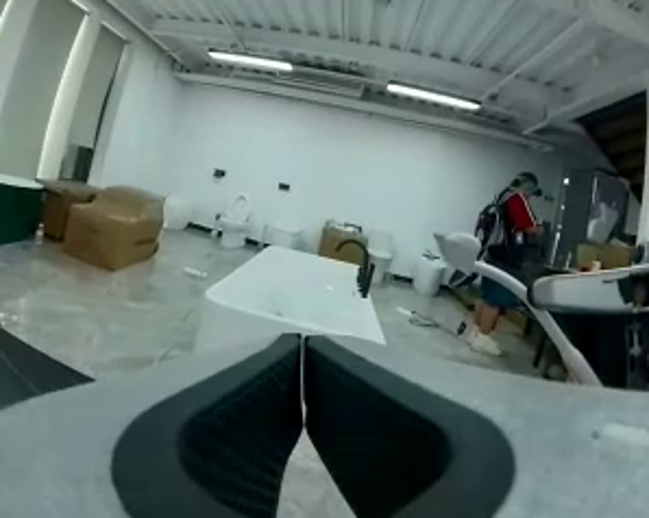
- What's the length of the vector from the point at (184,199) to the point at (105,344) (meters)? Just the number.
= 3.51
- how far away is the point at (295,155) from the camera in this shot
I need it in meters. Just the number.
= 4.59
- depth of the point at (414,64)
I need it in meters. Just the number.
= 3.25
